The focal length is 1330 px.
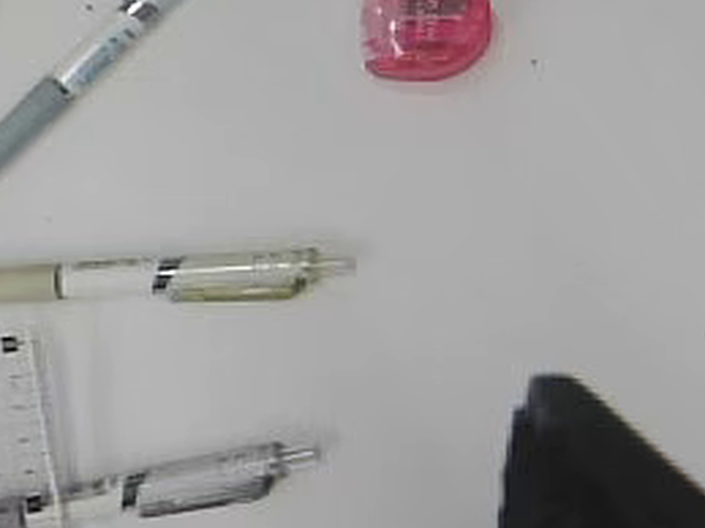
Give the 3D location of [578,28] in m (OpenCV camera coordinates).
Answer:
(0.071, -0.075, 0.426)

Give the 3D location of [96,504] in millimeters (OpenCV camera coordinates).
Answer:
(-80, 75, 422)

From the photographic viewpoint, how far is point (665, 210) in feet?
1.37

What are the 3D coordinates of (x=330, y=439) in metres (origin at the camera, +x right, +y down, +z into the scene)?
(-0.007, 0.054, 0.424)

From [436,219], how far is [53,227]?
0.420 feet

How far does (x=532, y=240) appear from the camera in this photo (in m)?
0.42

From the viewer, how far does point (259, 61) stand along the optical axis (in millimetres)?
438

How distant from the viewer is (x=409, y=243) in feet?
1.40

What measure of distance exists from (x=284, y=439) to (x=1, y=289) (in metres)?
0.10

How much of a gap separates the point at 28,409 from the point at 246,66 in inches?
5.24

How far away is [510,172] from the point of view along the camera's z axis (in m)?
0.42

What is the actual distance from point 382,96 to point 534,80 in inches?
1.90

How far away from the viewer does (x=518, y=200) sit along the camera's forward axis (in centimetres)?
42.4

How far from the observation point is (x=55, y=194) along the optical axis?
17.45 inches

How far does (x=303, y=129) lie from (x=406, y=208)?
0.140 ft

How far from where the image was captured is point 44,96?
0.44 m

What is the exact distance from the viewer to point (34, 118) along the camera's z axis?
0.44 m

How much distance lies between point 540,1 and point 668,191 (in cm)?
7.2
